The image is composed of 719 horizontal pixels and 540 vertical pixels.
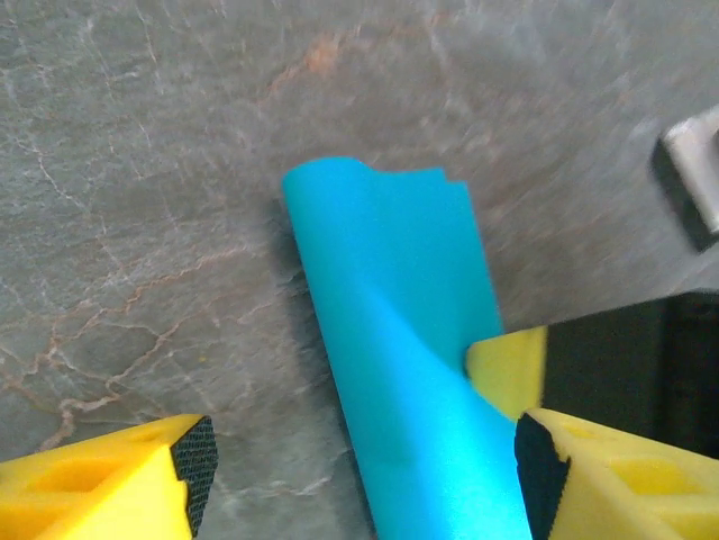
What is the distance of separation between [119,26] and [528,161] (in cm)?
18.1

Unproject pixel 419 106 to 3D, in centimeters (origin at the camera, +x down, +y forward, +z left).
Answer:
(-7.2, 19.4, -2.9)

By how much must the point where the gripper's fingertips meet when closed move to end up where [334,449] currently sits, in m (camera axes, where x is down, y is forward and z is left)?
(0.026, 0.056, 0.008)

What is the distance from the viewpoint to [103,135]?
13.8 cm

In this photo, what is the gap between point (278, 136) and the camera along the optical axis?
0.163 m

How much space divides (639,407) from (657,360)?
1.4cm

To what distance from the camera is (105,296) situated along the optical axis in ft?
0.427

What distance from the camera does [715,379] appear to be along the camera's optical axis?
0.400ft

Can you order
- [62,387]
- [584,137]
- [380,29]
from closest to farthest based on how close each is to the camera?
1. [62,387]
2. [380,29]
3. [584,137]

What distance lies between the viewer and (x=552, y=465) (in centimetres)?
7.5

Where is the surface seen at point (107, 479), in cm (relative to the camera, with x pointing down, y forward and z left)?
(3.2, 6.6, 3.7)

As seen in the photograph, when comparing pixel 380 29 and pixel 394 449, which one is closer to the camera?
pixel 394 449

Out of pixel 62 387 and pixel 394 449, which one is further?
pixel 394 449

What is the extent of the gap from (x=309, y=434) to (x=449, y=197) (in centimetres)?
11.1

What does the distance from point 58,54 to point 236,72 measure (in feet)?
0.181

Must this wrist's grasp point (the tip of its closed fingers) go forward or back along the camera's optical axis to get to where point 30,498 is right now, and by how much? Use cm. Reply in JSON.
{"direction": "back", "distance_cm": 3.2}

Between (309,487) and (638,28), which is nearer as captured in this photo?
(309,487)

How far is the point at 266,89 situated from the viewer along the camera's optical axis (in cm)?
16.5

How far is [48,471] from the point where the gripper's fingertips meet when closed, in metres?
0.055

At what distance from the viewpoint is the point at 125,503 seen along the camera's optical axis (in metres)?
0.065

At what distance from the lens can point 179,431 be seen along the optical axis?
8.3 cm

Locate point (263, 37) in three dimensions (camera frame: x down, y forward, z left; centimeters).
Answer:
(-8.9, 16.8, 3.5)

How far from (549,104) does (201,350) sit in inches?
8.31

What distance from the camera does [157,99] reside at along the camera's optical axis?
0.147 meters

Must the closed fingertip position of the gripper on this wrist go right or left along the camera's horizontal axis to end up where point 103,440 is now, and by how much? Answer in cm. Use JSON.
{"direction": "left", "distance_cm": 4.7}

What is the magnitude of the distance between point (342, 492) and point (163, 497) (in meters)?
0.086

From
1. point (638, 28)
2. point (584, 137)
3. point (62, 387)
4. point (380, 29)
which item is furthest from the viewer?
point (638, 28)
